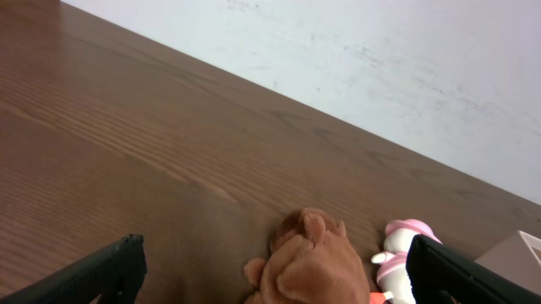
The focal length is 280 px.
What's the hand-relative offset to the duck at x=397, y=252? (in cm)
Right 13.7 centimeters, down 15.7 centimeters, forward 14.9 centimeters
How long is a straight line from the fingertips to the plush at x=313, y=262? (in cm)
10.1 centimeters
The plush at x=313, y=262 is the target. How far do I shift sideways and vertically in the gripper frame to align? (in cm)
Right 2.8 centimeters, down 7.5 centimeters
